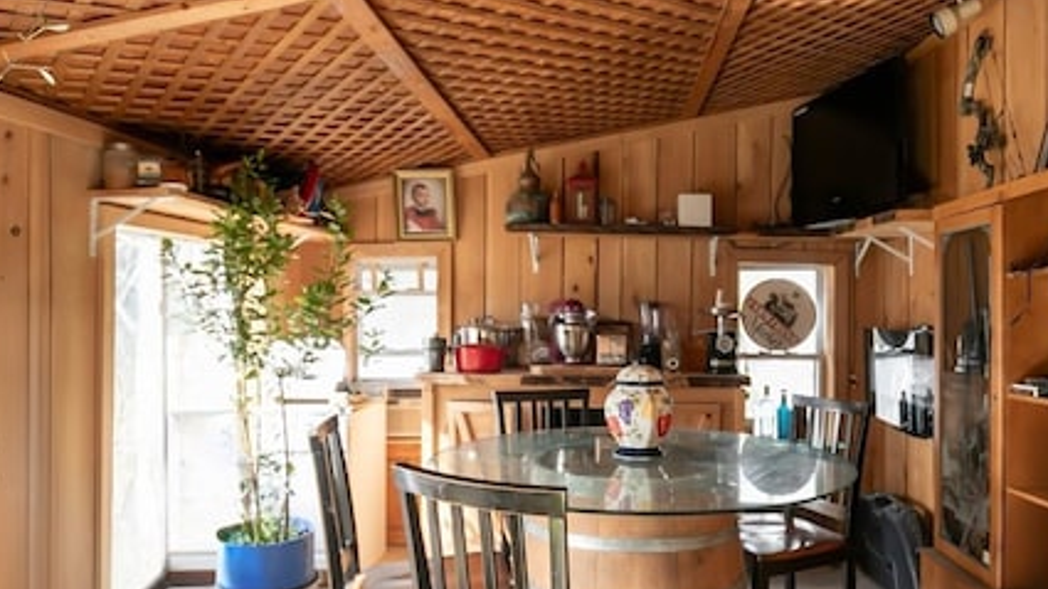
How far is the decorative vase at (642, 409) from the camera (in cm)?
247.7
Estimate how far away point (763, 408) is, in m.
4.574
